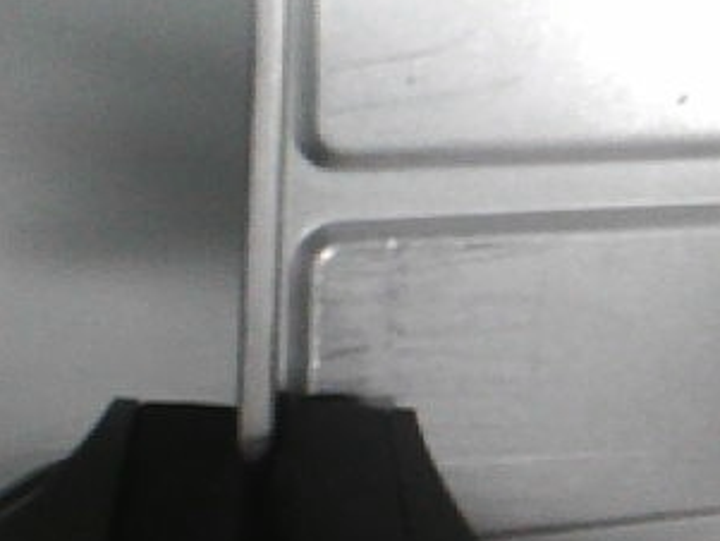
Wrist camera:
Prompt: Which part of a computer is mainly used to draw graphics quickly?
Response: The graphics processor (GPU)

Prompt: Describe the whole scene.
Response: A pale grey object with a raised rim and two recessed, rounded-corner sections fills the right side of the view. Black gripper jaws sit around its rim at the bottom, and the left side is a blurry, plain grey background. The grey surface has some dark scuffs and marks.

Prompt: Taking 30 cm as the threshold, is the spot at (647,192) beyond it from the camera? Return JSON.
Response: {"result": false}

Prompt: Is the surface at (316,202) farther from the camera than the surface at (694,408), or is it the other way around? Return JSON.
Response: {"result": "surface at (694,408)"}

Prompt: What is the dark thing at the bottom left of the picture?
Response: The black gripper jaws

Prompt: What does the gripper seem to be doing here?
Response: Gripping the edge of something grey

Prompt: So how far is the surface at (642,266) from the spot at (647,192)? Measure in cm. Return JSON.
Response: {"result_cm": 0.9}

